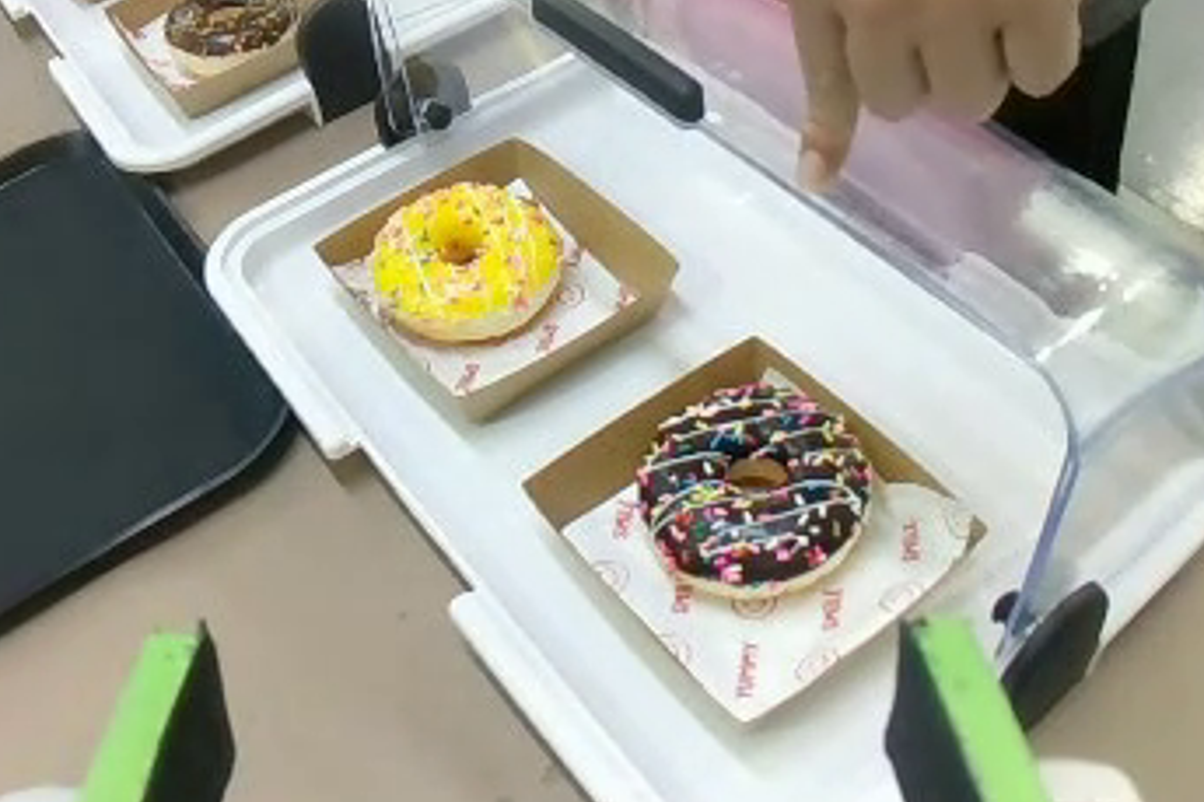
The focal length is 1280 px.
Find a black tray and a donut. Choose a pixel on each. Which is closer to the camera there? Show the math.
Black tray: at (12, 383), depth ≈ 68.9 cm
Donut: at (754, 481), depth ≈ 48.8 cm
Depths: 48.8 < 68.9
Closer: donut
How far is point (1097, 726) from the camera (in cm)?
41.3
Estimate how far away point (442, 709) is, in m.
0.474
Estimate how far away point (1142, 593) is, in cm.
42.6
